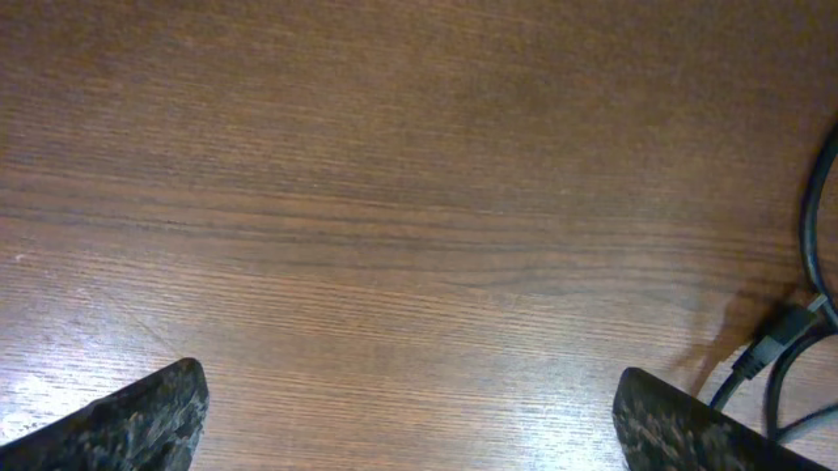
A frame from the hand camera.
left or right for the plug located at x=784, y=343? Right, judging by the image.
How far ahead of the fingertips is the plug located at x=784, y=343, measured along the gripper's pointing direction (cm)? Roughly 9.5 cm ahead of the tips.
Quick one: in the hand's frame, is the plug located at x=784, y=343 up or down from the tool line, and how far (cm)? Move the gripper 6.9 cm down.
